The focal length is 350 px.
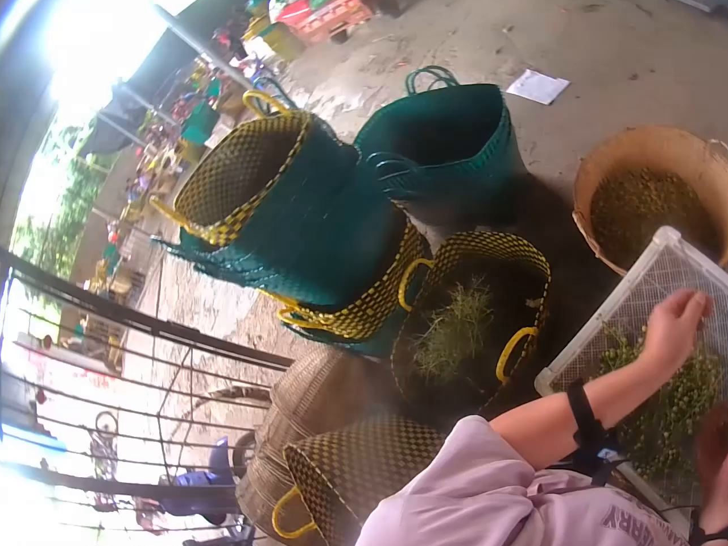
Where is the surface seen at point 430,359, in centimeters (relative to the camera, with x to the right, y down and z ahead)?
(22.8, 30.6, 119.1)

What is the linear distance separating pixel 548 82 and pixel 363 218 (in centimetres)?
173.3

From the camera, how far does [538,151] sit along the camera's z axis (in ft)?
5.44

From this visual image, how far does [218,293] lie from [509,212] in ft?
10.97

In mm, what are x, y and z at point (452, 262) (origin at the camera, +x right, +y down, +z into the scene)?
(361, -45, 1402)

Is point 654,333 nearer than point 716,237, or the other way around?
point 654,333

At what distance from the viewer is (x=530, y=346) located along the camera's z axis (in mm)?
986

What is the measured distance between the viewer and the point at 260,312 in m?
2.93

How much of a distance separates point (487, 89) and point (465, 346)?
1.05 metres

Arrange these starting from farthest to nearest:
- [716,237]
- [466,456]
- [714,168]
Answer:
[716,237], [714,168], [466,456]

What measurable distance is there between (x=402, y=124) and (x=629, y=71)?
1.60 meters

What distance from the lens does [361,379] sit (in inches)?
56.02

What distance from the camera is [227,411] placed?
2977mm

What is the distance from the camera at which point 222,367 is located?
329.7 centimetres

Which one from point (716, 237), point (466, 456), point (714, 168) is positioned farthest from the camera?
point (716, 237)

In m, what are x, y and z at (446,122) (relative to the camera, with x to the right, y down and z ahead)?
(0.298, -0.624, 1.312)

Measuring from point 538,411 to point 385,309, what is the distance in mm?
912

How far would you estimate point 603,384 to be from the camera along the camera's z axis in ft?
0.98

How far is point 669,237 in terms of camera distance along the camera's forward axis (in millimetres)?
691

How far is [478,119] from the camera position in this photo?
3.950ft

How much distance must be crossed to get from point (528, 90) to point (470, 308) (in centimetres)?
170.5

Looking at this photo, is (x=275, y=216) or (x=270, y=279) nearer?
(x=275, y=216)

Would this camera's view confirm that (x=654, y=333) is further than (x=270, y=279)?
No
